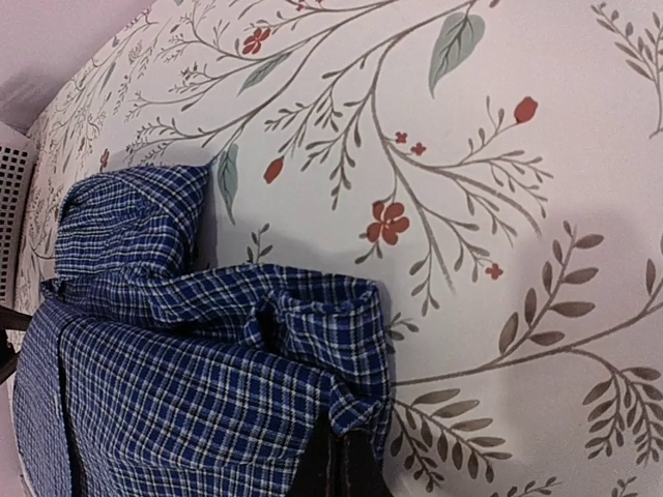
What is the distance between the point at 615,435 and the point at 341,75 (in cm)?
13.7

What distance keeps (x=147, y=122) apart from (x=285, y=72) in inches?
4.04

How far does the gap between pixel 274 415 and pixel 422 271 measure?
0.057m

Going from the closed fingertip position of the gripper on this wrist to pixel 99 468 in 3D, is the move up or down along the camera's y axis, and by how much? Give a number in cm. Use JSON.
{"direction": "down", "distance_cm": 4.9}

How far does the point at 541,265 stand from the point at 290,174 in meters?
0.083

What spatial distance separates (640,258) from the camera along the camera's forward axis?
63mm

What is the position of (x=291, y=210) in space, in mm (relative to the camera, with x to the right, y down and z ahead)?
(-14, -12, 116)

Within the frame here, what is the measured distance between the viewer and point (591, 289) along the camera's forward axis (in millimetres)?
70

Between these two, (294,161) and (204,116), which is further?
(204,116)

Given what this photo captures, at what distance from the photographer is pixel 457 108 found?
9.1 cm

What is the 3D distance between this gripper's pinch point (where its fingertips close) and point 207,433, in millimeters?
41

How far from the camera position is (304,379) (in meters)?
0.088

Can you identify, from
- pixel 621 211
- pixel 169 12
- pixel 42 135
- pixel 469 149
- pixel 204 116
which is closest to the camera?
pixel 621 211

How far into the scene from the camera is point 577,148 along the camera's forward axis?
0.241 feet

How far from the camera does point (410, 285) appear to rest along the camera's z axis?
9.4cm

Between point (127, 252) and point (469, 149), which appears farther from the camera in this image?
point (127, 252)

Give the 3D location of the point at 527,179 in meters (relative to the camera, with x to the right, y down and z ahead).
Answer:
(0.050, -0.017, 0.080)

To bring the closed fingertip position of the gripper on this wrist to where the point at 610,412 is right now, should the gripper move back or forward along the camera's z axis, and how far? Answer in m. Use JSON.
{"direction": "back", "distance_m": 0.031}

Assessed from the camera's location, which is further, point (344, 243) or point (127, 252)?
point (127, 252)

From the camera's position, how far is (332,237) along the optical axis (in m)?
0.107

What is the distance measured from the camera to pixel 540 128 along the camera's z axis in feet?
0.258

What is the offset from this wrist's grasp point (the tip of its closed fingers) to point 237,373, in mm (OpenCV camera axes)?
(-29, -16, 1)

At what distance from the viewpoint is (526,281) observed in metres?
0.078

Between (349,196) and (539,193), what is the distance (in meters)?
0.055

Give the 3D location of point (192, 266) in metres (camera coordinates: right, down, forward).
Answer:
(-0.059, 0.008, 0.139)

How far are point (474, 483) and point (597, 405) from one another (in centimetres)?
3.9

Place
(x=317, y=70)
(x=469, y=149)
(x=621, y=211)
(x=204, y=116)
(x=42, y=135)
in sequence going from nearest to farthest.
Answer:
(x=621, y=211) → (x=469, y=149) → (x=317, y=70) → (x=204, y=116) → (x=42, y=135)
